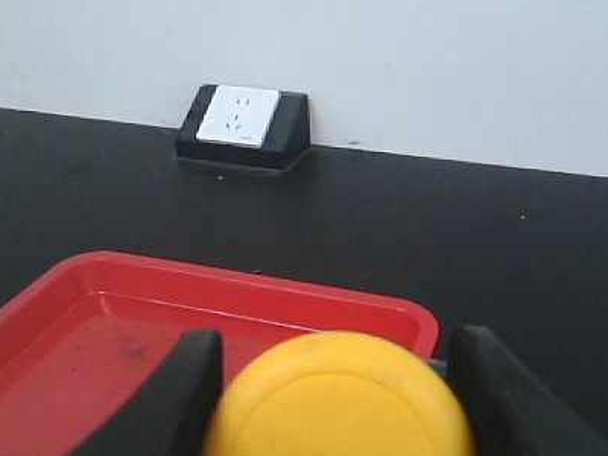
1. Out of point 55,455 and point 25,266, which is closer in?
point 55,455
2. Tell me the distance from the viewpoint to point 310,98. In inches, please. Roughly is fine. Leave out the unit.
37
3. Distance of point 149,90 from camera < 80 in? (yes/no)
Yes
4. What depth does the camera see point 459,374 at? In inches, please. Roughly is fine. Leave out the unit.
4
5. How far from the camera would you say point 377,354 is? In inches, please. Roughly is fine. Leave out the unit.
4
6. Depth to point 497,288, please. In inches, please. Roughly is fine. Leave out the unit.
26
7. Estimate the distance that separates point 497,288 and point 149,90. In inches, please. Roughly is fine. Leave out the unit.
23
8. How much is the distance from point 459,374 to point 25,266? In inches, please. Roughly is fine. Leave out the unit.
27
